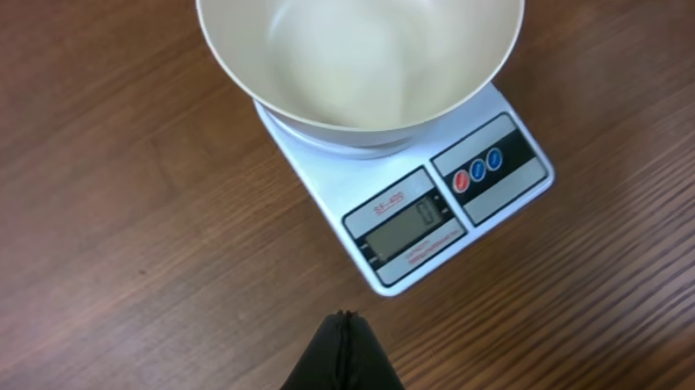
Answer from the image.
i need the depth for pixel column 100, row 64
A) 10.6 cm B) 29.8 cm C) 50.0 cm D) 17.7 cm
B)
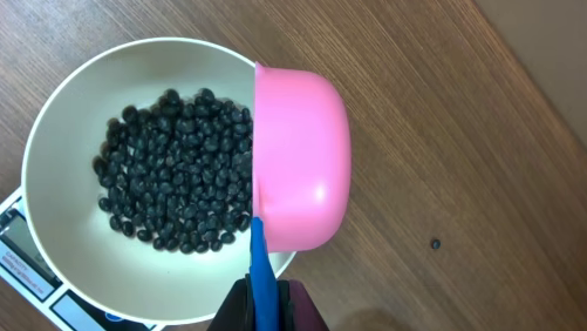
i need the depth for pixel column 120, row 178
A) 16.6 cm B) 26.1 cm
B)
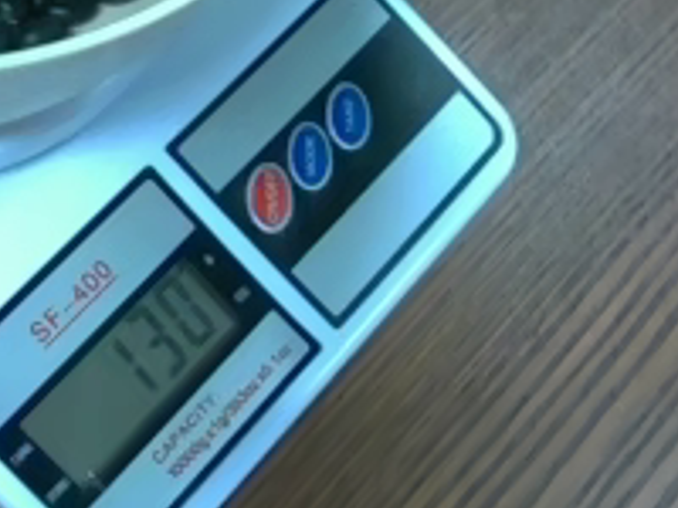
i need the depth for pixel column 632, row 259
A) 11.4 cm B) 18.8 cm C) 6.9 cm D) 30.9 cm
D)
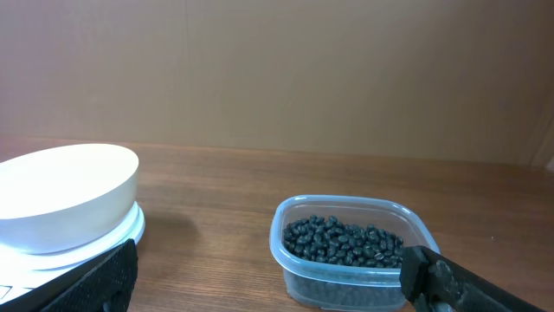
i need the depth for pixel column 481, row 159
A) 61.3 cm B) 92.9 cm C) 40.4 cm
A)
